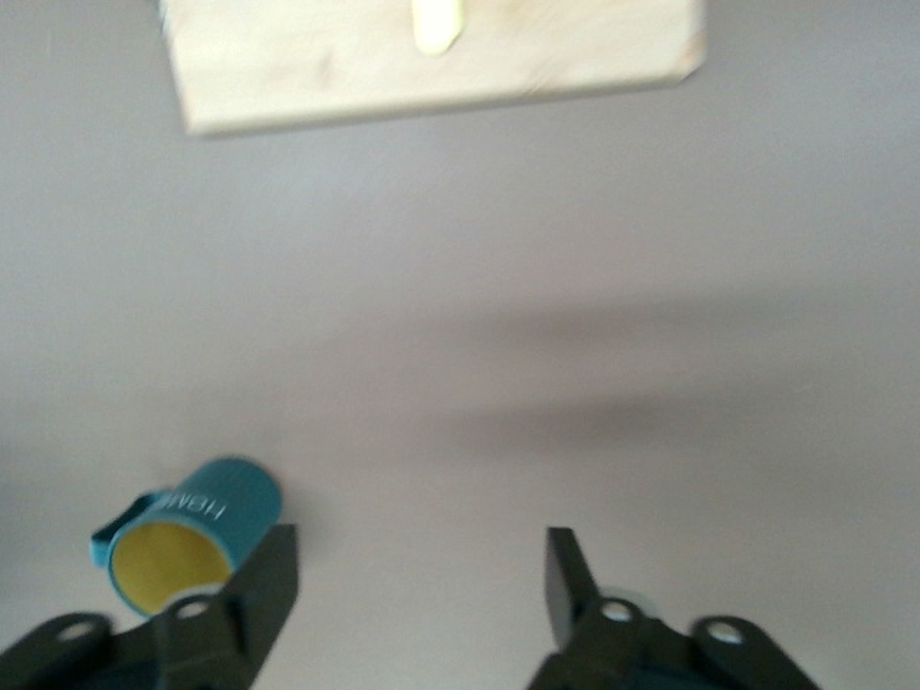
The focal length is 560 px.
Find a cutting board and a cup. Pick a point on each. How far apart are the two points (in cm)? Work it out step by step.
Cutting board: pixel (256, 63), depth ≈ 36.9 cm
Cup: pixel (180, 539), depth ≈ 36.2 cm
Gap in the image plane ≈ 31.9 cm
Depth gap = 36.9 - 36.2 = 0.7 cm
Straight-line distance = √(gap in the image plane² + depth gap²) = √(31.9² + 0.7²) = 31.9 cm
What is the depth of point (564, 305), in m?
0.40
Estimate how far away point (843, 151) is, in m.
0.37
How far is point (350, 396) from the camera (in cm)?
42.3
